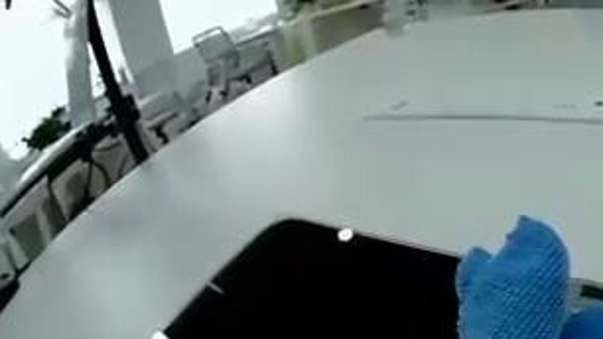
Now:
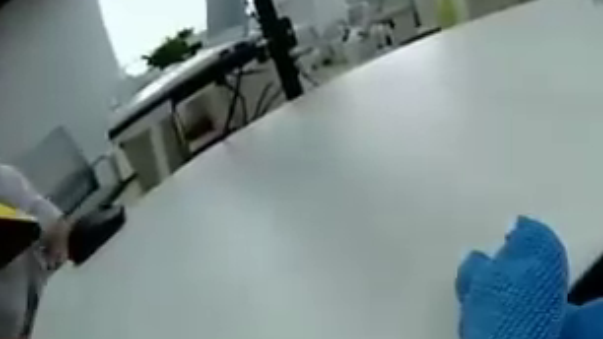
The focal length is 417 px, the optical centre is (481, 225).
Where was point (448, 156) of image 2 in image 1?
[212, 192]
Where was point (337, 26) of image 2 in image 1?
[200, 87]
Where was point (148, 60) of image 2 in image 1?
[28, 142]
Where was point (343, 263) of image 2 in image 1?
[139, 271]
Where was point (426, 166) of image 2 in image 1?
[198, 201]
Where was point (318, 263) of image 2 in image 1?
[127, 275]
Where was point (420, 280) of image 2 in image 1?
[172, 271]
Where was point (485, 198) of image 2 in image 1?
[221, 214]
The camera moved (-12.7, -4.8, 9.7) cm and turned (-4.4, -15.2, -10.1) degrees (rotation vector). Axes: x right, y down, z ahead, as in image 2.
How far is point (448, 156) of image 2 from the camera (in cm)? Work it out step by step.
Same point in image 1: (212, 192)
Lens distortion: too large to triangulate
Depth by eye ≈ 29.5 cm
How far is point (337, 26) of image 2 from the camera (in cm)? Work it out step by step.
Same point in image 1: (200, 87)
Lens distortion: too large to triangulate
Depth by eye ≈ 398.9 cm
